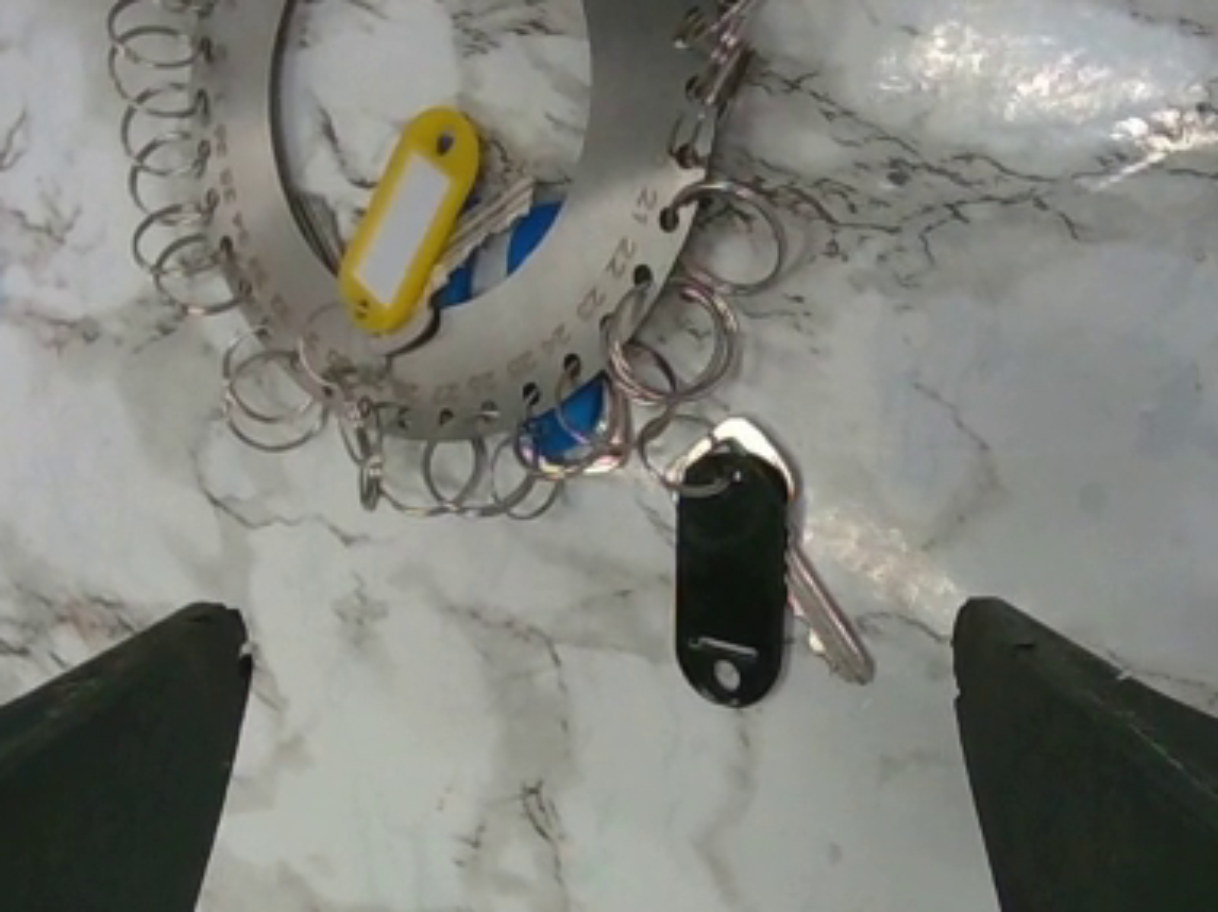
If the yellow key at pixel (x=396, y=247) slid sideways at a constant speed, which way, right or left, would get it out of the photo later?
right
Suppose the image is cut in two down the middle and only the left piece is saved. Is the yellow key at pixel (x=396, y=247) in the saved piece?
yes
